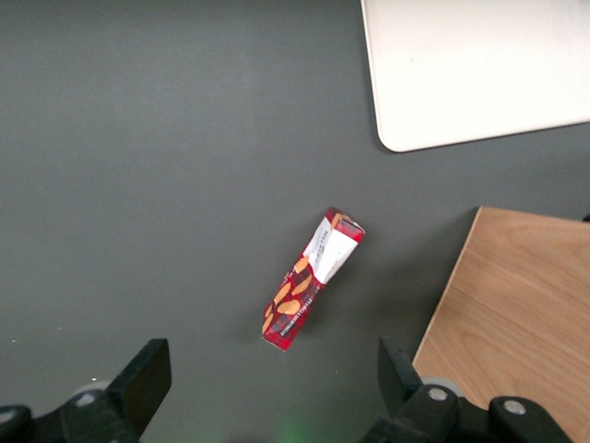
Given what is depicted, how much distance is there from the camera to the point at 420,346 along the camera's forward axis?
2.013 ft

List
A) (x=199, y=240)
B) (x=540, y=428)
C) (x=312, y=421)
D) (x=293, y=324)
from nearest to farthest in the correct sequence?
(x=540, y=428) < (x=293, y=324) < (x=199, y=240) < (x=312, y=421)

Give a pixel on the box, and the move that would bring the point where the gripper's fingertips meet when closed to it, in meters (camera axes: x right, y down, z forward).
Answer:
(312, 292), offset (0.032, 0.038, 0.331)

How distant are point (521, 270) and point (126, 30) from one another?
648 millimetres

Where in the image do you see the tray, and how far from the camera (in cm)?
[478, 69], 55.1 cm

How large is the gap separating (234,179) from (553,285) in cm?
44.8

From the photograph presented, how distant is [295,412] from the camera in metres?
0.65

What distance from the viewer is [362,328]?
0.62 metres

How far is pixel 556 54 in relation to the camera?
1.804 ft

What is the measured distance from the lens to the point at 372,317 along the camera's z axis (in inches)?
24.34

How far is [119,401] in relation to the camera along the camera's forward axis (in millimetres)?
111

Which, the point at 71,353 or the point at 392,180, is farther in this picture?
the point at 71,353

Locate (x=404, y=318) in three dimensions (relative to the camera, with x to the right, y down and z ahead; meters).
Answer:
(0.185, 0.160, 0.619)

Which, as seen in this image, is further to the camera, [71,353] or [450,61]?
[71,353]

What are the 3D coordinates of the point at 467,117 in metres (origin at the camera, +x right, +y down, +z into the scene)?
(0.269, -0.172, 0.563)

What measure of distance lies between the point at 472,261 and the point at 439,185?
0.13 m

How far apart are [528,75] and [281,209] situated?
44.0 centimetres

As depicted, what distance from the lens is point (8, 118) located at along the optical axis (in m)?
0.56

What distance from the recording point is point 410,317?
2.031 feet

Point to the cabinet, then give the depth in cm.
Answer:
[512, 314], 43.1 cm
